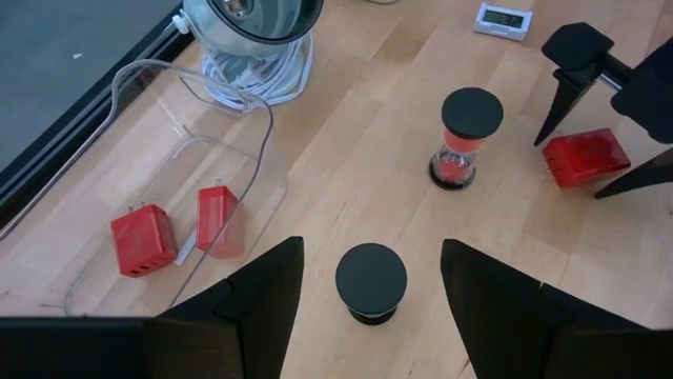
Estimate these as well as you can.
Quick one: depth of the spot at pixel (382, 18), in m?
0.461 meters

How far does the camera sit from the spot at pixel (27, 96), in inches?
64.9 inches

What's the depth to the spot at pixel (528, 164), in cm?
35.2 centimeters

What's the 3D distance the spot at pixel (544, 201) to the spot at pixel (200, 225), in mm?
328 millimeters

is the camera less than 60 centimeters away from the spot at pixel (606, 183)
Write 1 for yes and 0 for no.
1

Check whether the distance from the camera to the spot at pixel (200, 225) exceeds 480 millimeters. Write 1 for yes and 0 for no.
0

